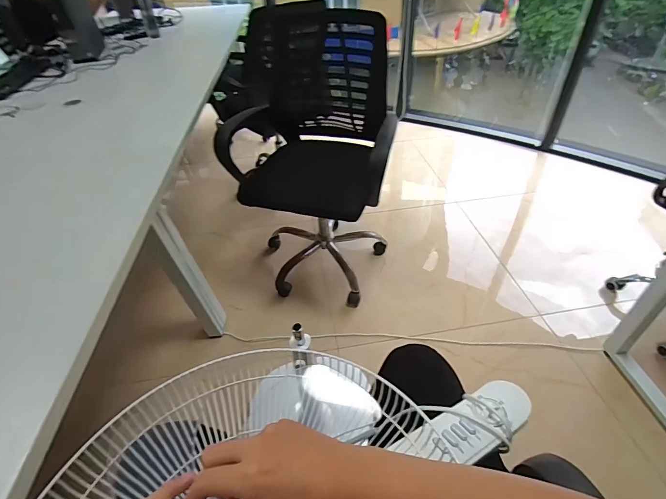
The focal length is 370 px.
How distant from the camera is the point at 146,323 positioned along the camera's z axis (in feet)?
4.777

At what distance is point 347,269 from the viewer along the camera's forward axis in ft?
5.135

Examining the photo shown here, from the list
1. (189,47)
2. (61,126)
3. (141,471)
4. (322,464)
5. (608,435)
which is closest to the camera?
(322,464)

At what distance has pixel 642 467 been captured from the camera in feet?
3.459

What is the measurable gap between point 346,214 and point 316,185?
15.8 cm

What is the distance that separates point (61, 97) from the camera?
1.319m

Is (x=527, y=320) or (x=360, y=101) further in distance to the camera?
(x=527, y=320)

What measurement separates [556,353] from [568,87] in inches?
68.14

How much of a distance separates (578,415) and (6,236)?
188.4cm

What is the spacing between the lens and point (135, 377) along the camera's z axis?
1.405 metres

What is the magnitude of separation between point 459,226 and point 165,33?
2.039 meters

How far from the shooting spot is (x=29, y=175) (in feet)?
4.040

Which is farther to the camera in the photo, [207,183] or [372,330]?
[207,183]

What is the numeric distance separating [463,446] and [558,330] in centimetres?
160.6

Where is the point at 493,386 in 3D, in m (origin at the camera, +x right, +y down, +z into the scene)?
(0.253, 0.215, 0.576)

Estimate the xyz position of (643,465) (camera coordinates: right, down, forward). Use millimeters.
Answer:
(898, 626, 1055)

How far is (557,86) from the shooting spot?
7.539ft

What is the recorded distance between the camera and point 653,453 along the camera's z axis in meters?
1.072

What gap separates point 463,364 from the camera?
4.255 ft

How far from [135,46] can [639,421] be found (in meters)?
2.656

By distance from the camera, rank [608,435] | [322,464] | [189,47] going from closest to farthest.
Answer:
[322,464] → [608,435] → [189,47]

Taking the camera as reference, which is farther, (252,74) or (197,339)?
(252,74)

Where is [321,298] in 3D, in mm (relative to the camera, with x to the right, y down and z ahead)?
(-47, 210, 1583)
